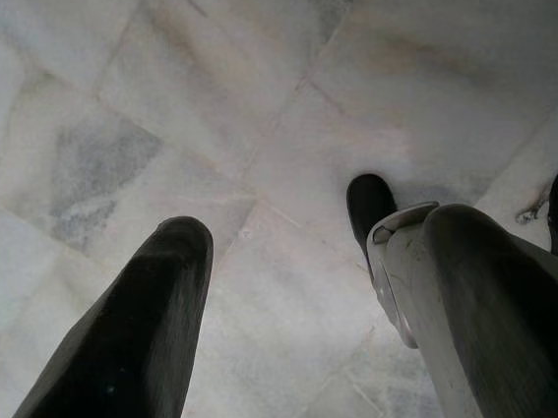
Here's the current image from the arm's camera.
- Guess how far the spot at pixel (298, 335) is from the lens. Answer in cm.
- It's about 65.7cm away.
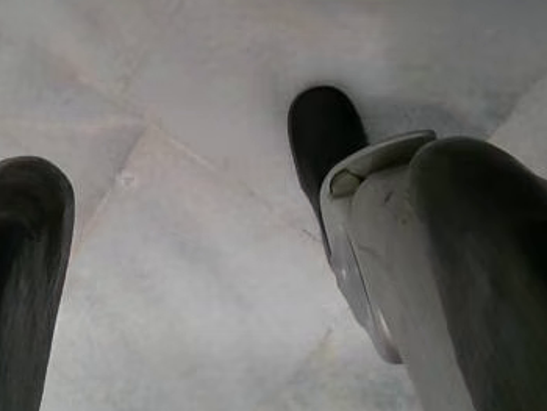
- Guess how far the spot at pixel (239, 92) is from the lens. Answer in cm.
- It's about 61.4cm away.
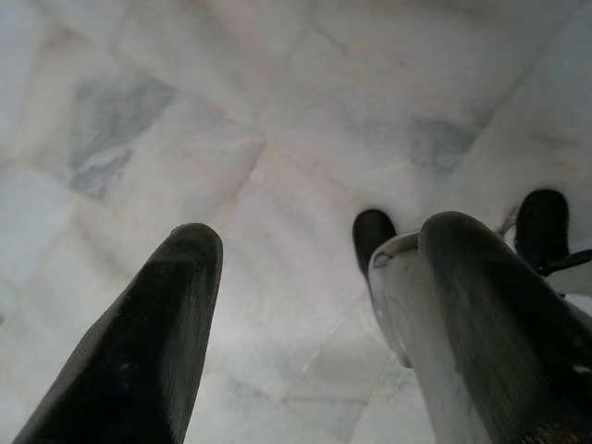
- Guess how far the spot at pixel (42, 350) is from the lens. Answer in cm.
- It's about 71.7cm away.
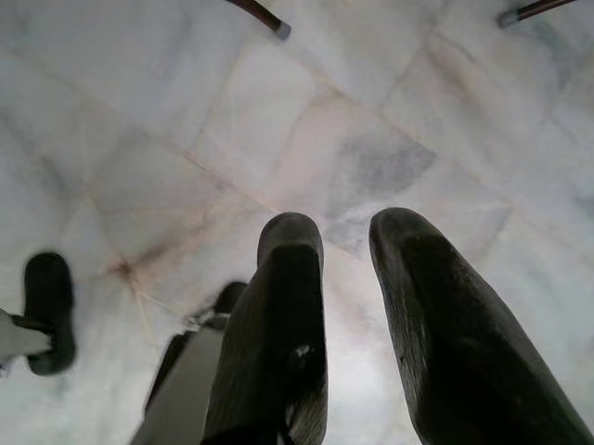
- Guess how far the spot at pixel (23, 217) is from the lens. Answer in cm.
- It's about 61.4cm away.
